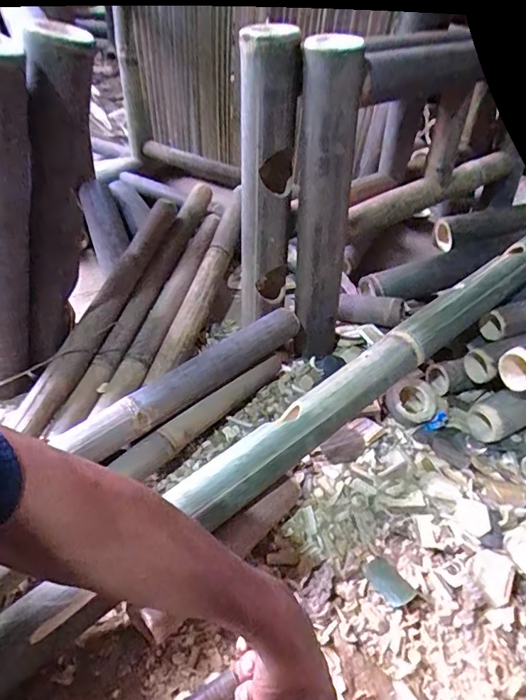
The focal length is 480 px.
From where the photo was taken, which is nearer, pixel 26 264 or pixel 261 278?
pixel 26 264

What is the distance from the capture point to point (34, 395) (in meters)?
0.68

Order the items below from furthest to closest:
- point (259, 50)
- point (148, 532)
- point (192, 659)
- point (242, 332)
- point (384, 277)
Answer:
point (384, 277)
point (242, 332)
point (259, 50)
point (192, 659)
point (148, 532)

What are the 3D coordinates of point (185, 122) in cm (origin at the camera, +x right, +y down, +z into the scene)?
(-19.1, -55.9, 118.8)

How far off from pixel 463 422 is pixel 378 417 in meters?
0.14

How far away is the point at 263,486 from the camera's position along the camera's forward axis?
0.59 m

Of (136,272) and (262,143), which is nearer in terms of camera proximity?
(262,143)

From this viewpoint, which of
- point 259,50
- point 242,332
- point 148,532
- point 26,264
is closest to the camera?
point 148,532

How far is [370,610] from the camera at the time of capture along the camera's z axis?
22.79 inches

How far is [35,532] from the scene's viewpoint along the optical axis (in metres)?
0.26

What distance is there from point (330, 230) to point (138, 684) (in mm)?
610

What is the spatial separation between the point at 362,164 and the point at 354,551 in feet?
2.55

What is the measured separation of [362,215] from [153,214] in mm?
408

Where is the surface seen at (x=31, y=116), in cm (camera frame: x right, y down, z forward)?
(-24.1, -24.3, 50.5)

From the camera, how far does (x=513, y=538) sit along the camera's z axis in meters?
0.64

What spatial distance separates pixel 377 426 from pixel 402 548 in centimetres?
19.8

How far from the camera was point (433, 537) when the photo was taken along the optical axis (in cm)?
64.2

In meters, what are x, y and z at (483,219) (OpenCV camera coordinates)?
(0.466, -0.275, 1.022)

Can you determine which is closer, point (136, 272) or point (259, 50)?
point (259, 50)

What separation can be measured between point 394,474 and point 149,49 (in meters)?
1.01

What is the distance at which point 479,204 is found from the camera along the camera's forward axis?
3.733 ft

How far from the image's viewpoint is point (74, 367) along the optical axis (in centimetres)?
73.9

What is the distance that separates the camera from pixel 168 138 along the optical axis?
48.91 inches
